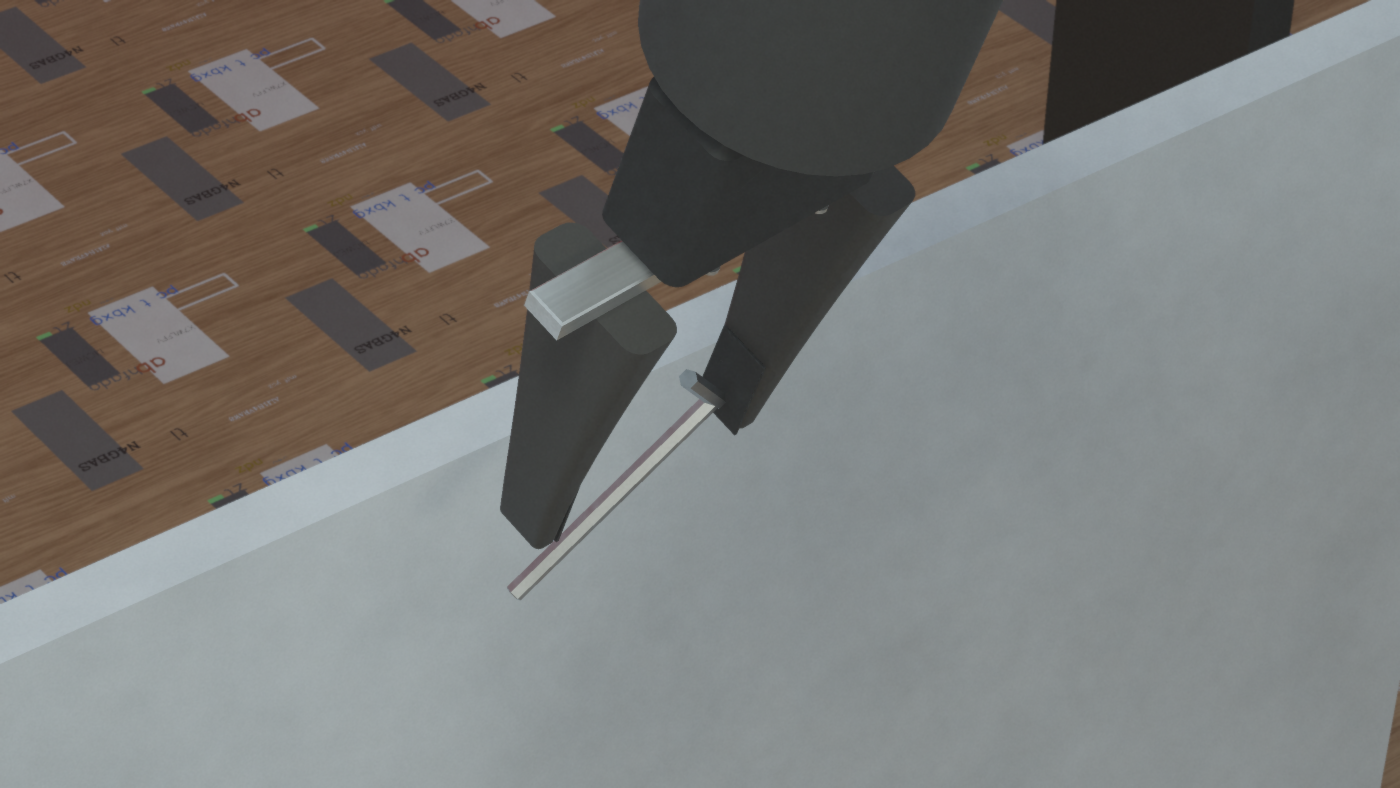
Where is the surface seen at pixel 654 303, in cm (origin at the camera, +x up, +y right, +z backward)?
(2.0, -1.0, -87.2)

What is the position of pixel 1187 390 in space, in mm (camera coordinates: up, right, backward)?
(1, 157, -1288)

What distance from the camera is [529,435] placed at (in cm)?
91.3

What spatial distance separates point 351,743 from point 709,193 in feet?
1.060

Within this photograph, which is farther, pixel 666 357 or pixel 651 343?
pixel 666 357

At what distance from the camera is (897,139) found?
32.44 inches

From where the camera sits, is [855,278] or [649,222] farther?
[855,278]

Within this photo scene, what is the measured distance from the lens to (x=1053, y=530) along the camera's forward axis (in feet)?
4.199

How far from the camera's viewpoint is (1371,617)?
143.9cm

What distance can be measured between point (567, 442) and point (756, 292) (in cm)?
7.3

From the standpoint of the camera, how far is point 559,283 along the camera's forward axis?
86.1 centimetres

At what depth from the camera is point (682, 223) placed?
848 millimetres

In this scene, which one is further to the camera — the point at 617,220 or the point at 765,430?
the point at 765,430

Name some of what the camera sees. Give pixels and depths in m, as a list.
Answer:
- hex key (625, 483): 0.972 m

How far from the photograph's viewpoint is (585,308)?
2.816 ft

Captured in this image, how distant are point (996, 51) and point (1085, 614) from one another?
5.518 feet

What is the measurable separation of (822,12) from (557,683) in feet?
1.338

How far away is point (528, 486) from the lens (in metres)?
0.927
